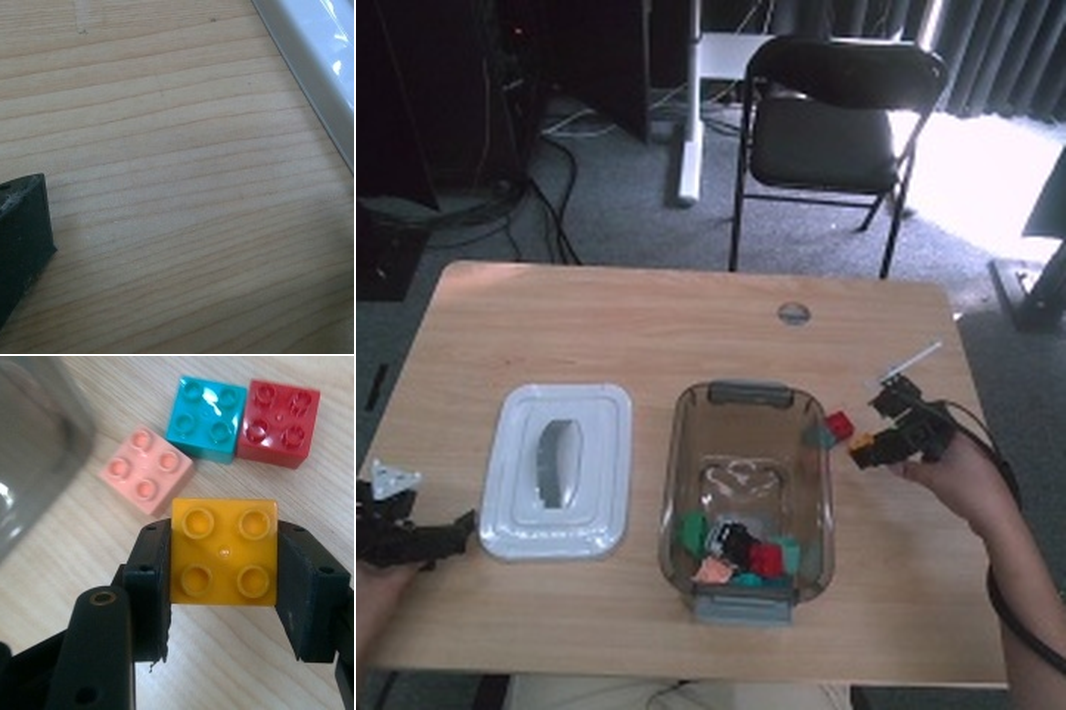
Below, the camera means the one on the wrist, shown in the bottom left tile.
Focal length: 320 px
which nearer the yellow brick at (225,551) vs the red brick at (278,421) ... The yellow brick.
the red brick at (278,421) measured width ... 3.1 centimeters.
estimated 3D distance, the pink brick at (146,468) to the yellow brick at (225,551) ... 6.1 centimeters.
